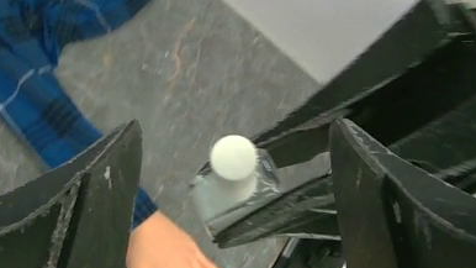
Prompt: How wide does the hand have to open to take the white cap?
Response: 16 millimeters

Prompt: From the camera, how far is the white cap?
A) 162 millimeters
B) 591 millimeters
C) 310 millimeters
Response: A)

